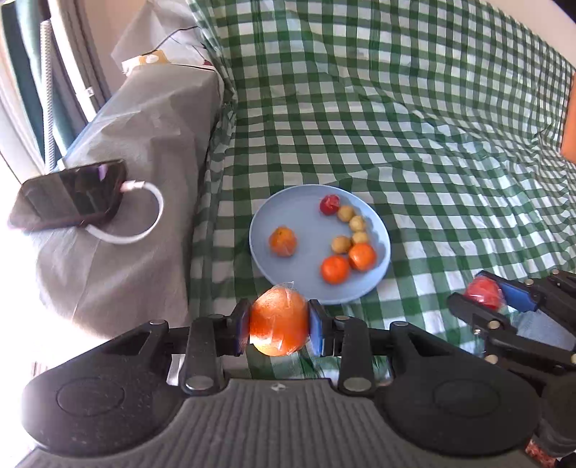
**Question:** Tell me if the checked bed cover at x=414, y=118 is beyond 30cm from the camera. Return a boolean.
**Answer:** True

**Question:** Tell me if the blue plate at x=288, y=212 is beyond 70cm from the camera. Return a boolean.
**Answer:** False

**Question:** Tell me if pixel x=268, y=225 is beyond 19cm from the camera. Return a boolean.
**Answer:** True

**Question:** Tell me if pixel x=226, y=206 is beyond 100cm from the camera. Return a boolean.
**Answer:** False

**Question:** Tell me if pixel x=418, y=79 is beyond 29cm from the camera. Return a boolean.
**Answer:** True

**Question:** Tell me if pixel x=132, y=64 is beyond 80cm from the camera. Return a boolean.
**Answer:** False

